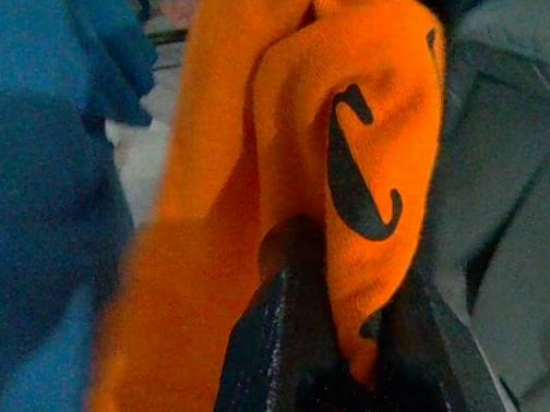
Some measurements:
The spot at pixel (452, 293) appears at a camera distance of 845 mm.
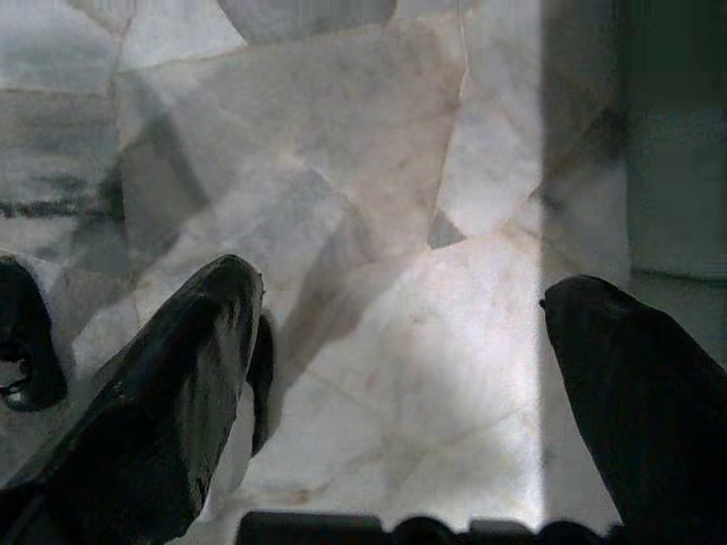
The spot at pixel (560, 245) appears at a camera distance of 674 mm.
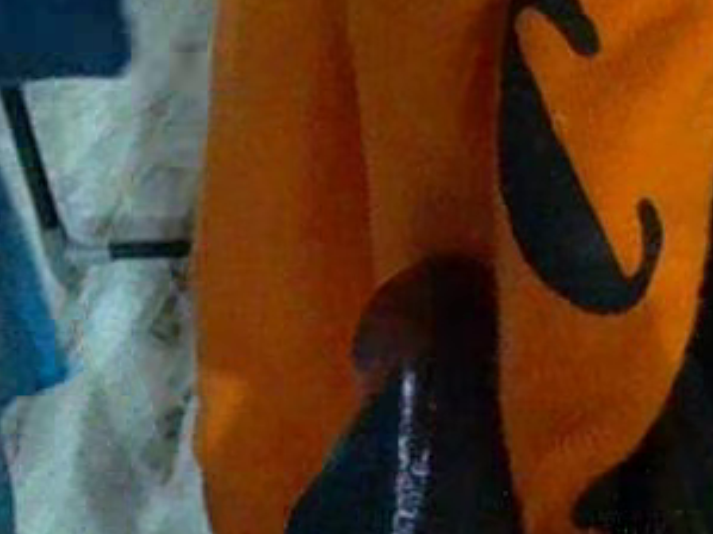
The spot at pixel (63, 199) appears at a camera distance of 907 mm.
